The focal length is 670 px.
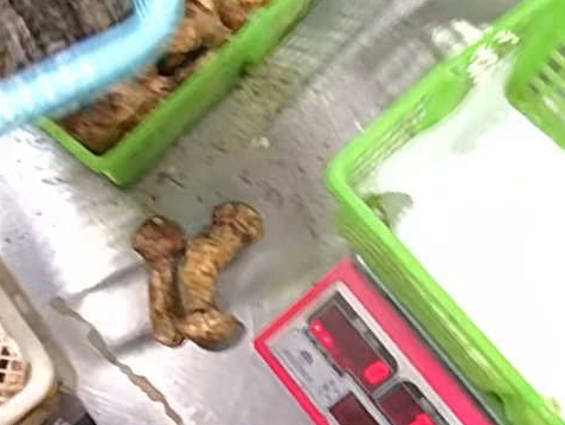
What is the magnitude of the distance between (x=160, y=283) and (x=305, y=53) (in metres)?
0.251

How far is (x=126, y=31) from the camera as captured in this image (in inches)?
11.86

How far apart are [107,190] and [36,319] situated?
120 millimetres

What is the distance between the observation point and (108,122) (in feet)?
1.605

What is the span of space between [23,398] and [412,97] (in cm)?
34.4

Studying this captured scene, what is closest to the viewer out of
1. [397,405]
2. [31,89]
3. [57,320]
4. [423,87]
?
[31,89]

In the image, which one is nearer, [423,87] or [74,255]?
[423,87]

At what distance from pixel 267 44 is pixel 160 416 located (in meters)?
0.326

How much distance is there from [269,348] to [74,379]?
0.510 ft

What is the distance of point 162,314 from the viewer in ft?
1.723

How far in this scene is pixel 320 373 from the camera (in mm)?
499

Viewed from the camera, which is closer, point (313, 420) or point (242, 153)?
point (313, 420)

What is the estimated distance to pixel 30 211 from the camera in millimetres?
560

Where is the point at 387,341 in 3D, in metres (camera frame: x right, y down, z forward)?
(0.075, 0.092, 0.483)

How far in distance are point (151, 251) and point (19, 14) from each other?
0.724ft

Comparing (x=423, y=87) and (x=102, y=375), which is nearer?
(x=423, y=87)

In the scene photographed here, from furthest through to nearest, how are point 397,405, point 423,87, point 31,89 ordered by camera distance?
point 397,405 → point 423,87 → point 31,89

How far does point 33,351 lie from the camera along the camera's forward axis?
19.64 inches

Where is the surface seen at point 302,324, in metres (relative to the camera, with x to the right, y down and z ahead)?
(0.015, 0.084, 0.504)

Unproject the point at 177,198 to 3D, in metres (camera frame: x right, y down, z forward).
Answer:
(-0.091, -0.012, 0.579)

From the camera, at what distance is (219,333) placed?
512 mm

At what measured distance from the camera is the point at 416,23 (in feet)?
2.121

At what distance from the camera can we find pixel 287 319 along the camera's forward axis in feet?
1.659
